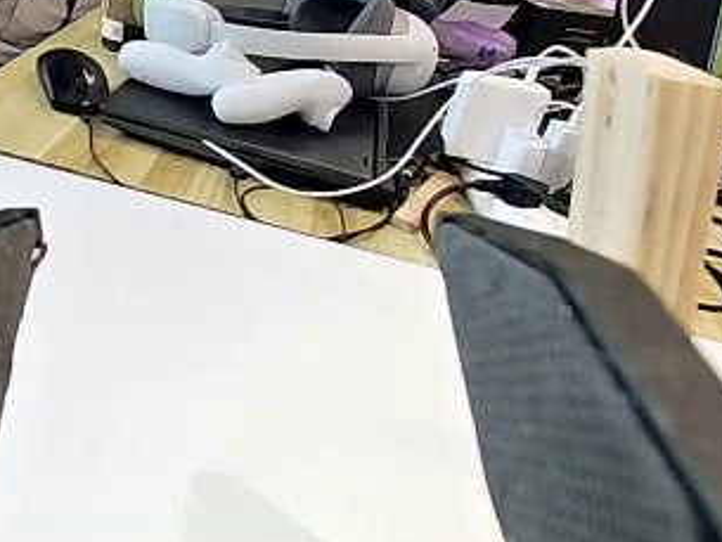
> Can you tell me whether the spot at pixel (372, 79) or the upright leg located at (654, 173) is closer to the camera?
the upright leg located at (654, 173)
> Tell me the distance from the viewpoint to the spot at pixel (280, 235).
0.524 metres
> Which is nearer in depth, the spot at pixel (356, 124) or the spot at pixel (34, 15)?
the spot at pixel (356, 124)
> Along the viewing direction, how far away is the spot at pixel (197, 128)?
0.607 metres
> Distance of the spot at pixel (626, 332) from the lens?
0.069 metres
